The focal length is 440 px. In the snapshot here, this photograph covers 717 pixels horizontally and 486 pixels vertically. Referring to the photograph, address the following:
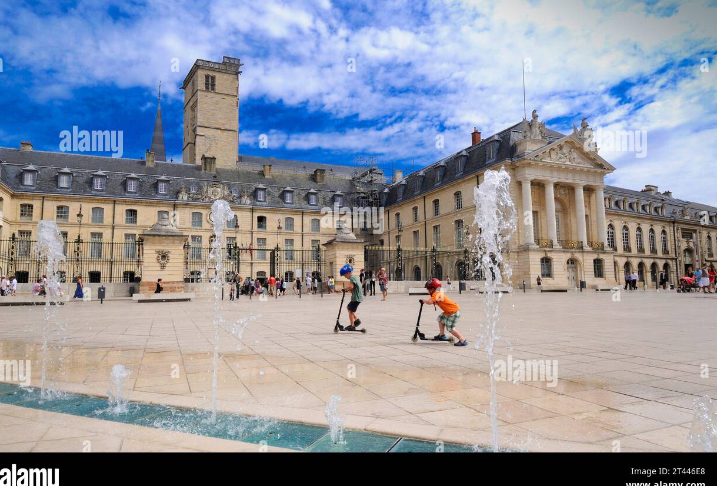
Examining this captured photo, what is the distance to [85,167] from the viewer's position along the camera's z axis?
4404 centimetres

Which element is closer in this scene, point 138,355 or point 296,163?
point 138,355

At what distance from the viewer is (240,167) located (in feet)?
191

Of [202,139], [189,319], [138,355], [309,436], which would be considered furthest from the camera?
[202,139]

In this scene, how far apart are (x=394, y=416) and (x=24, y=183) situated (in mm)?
48817

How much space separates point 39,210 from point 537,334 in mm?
46175

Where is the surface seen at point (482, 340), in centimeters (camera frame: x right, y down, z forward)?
(217, 172, 773)

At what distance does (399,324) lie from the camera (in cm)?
1070

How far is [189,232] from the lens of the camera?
44.7 m

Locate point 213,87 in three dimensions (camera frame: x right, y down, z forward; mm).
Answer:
(-18888, -20278, 57201)

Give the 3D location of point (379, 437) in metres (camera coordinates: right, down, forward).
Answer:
(0.14, 1.32, 2.99)

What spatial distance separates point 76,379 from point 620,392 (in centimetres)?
564

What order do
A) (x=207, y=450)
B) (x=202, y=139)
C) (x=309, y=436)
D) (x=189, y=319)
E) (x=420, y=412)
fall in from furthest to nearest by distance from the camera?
(x=202, y=139) > (x=189, y=319) > (x=420, y=412) > (x=309, y=436) > (x=207, y=450)

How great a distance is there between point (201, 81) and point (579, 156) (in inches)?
1786

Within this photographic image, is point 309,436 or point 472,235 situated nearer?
point 309,436

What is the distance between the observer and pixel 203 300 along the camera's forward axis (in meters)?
23.0

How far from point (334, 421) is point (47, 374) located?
3974 millimetres

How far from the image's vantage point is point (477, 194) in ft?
18.6

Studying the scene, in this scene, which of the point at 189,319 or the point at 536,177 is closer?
the point at 189,319

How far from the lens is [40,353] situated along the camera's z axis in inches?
254

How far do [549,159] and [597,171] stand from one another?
645 cm

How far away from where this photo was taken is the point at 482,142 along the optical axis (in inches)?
1740

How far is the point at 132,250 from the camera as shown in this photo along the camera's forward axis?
1594 inches
